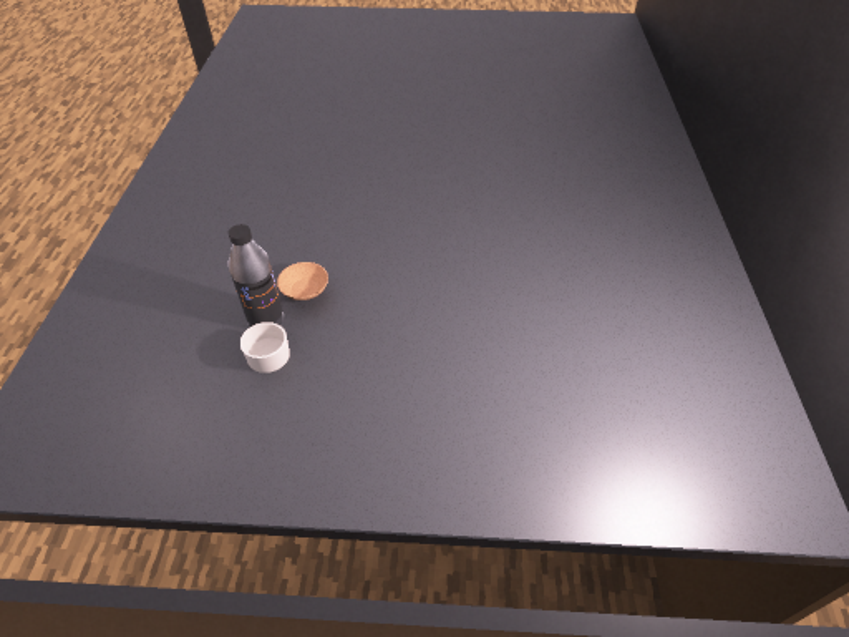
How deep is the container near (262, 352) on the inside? approximately 0.031 meters
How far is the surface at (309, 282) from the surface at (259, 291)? approximately 0.143 meters
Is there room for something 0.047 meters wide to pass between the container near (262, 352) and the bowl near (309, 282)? yes
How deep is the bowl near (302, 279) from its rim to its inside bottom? approximately 0.022 meters
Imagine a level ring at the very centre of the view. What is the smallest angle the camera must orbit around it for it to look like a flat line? approximately 49°
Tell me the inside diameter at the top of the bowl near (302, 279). approximately 0.080 meters
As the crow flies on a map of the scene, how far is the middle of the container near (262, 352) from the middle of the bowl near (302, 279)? approximately 0.143 meters
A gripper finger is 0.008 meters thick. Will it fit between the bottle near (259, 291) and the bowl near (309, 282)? yes
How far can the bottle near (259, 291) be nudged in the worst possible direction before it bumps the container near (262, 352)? approximately 0.014 meters
